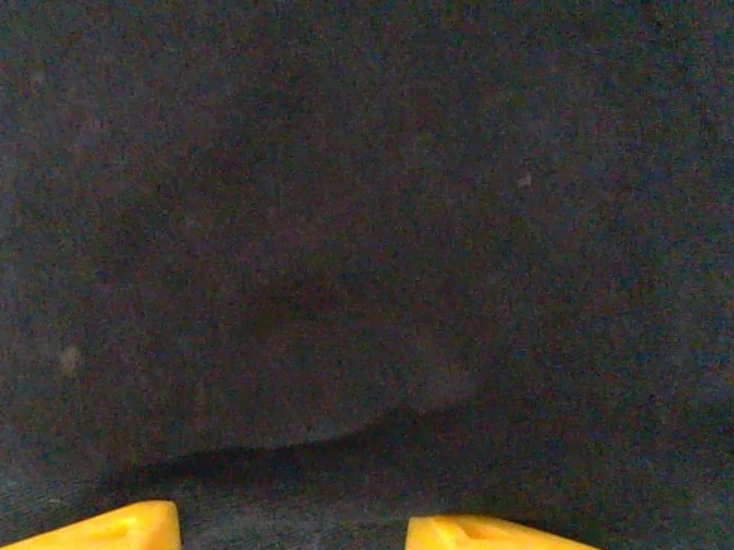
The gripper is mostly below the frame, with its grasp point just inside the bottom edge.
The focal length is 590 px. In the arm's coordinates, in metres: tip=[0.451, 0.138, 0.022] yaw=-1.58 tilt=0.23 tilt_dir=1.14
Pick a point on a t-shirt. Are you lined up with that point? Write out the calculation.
T-shirt: at (288, 222)
Spot straight below the gripper: (296, 527)
Offset right in the picture ~ -0.002 m
Offset up in the picture ~ 0.048 m
Picture right, in the arm's axes = (cos(yaw), sin(yaw)) = (cos(-1.58), sin(-1.58)) = (-0.009, -1.000)
Picture up, in the arm's axes = (-sin(yaw), cos(yaw)) = (1.000, -0.009)
Move = offset right * picture right + offset up * picture up = -0.002 * (-0.009, -1.000) + 0.048 * (1.000, -0.009) = (0.048, 0.002) m
Target = tip + move = (0.451, 0.138) + (0.048, 0.002) = (0.499, 0.140) m
Distance to move = sqrt(0.048**2 + 0.002**2) = 0.048 m
Lined up (within 0.02 m)? 0.048 >= 0.02, so no
